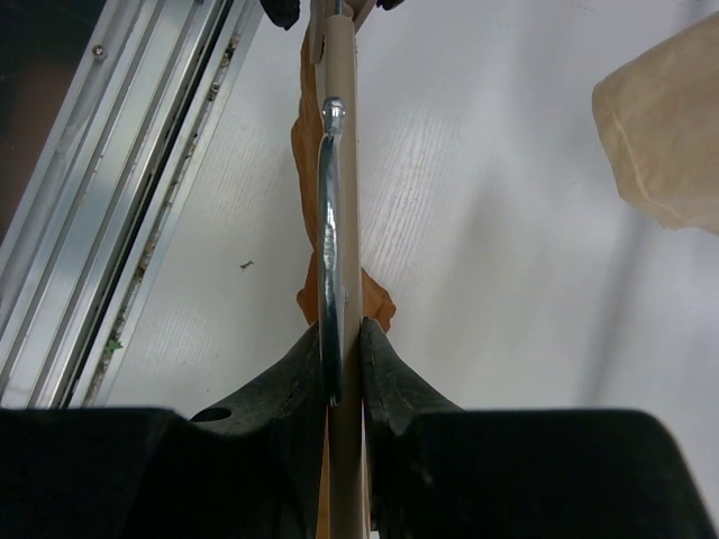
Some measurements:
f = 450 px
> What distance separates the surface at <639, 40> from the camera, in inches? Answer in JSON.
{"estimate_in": 17.7}
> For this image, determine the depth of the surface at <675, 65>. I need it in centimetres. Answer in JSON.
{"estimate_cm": 23.1}
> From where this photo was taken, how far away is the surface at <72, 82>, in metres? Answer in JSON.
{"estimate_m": 0.395}
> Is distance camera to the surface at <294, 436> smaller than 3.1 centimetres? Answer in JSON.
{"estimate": false}
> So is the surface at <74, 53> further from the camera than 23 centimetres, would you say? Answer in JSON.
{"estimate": true}
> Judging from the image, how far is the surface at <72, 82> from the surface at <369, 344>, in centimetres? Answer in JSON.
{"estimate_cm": 42.7}
